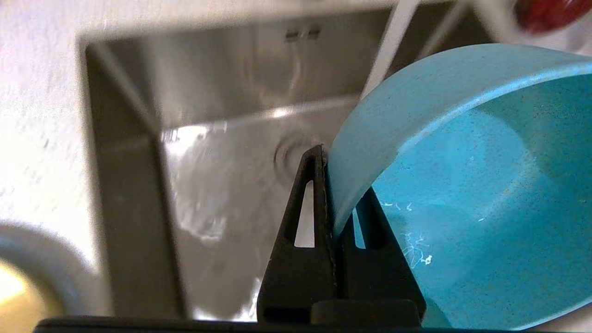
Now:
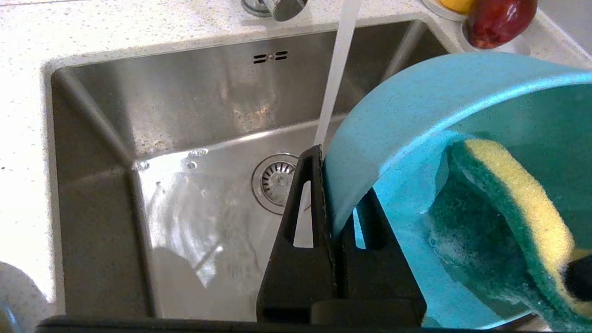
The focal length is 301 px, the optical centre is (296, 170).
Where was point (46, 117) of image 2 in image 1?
[82, 93]
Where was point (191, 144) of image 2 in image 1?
[216, 118]
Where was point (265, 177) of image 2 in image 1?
[288, 155]
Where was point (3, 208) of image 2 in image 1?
[47, 183]
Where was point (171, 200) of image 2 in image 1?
[196, 175]
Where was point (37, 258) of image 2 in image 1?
[79, 232]
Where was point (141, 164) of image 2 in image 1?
[167, 136]
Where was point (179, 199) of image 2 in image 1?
[204, 174]
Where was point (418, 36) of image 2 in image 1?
[458, 19]
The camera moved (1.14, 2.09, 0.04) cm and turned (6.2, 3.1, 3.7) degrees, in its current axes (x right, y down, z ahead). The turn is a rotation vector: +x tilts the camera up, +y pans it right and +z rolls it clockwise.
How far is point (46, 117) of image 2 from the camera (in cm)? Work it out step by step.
Match in image 1: (82, 93)
Lens distortion: small
With the camera's turn undone = (82, 93) rotated by (-6.2, -3.1, -3.7) degrees = (57, 139)
Disparity in y = 139 - 117 = 22 px
Pixels from centre = 139 - 170 = -31 px
Depth = (focal length * move down - pixels from centre * move ahead) / disparity = (301 * 2.09 - (-31) * 0.04) / 22 = (629.09 - (-1.24)) / 22 = 630.33 / 22 = 28.7 cm
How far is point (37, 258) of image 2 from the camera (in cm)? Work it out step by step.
Match in image 1: (79, 232)
Lens distortion: small
With the camera's turn undone = (79, 232) rotated by (-6.2, -3.1, -3.7) degrees = (52, 286)
Disparity in y = 286 - 258 = 28 px
Pixels from centre = 286 - 170 = 116 px
Depth = (focal length * move down - pixels from centre * move ahead) / disparity = (301 * 2.09 - 116 * 0.04) / 28 = (629.09 - 4.64) / 28 = 624.45 / 28 = 22.3 cm
